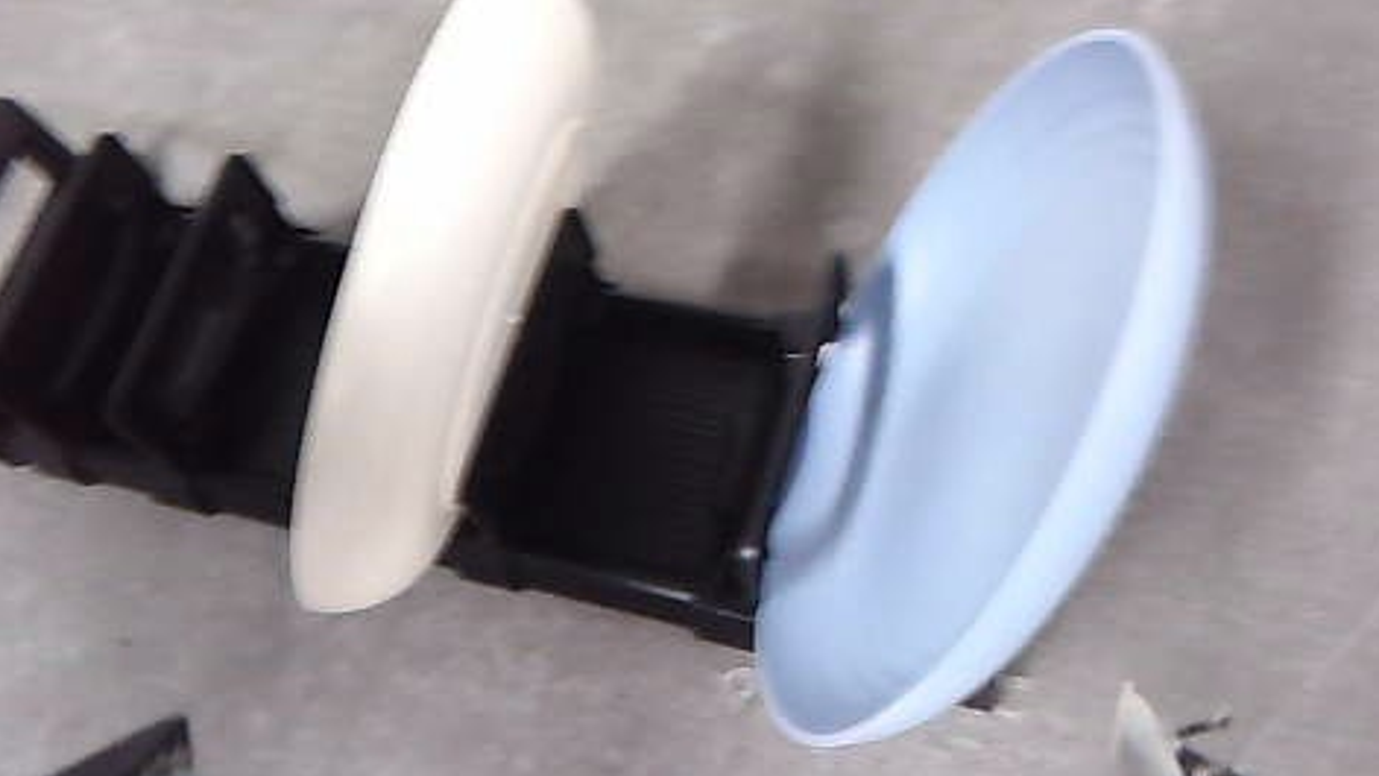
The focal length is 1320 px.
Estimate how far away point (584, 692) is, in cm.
44.2
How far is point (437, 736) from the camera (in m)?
0.445
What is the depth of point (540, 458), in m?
0.464
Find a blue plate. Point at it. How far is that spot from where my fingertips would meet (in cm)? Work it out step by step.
Where the fingertips would meet: pixel (668, 756), depth ≈ 13.4 cm
Blue plate: pixel (993, 388), depth ≈ 36.7 cm
Ahead = object depth - fingertip depth = 36.7 - 13.4 = 23.3 cm
Right of the fingertips ≈ 9.0 cm
Down from the fingertips ≈ -5.8 cm
Distance = sqrt(ahead^2 + right^2 + down^2) = sqrt(23.3^2 + 9.0^2 + (-5.8)^2) = 25.6 cm
